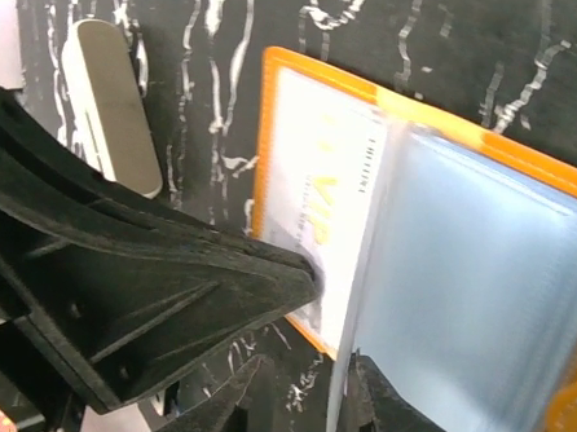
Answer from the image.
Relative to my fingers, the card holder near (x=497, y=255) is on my right.
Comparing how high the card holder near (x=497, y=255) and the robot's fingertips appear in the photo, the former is higher.
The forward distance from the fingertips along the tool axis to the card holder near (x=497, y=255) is 0.8 in.
